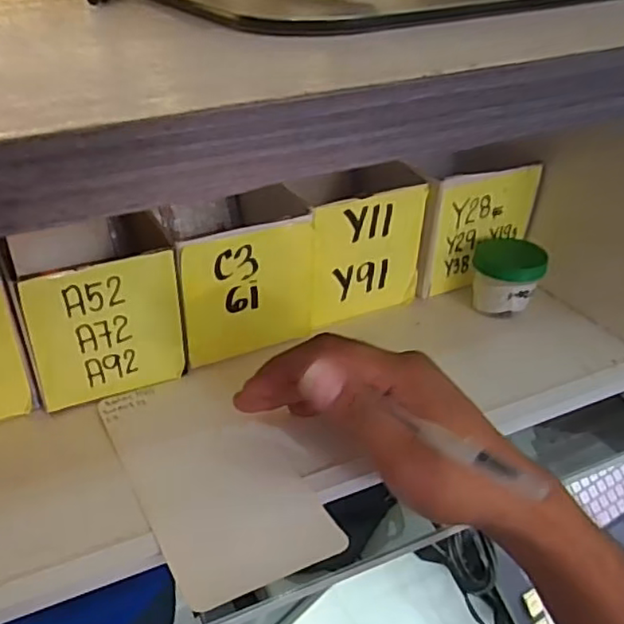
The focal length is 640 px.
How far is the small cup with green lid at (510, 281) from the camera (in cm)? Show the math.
Edge pixels: (507, 237), (507, 316)
True span ~ 5.8 cm
Span in pixels = 316 - 237 = 79 px
Depth = focal length * true span / span in pixels = 640 * 5.8 / 79 = 47.0 cm
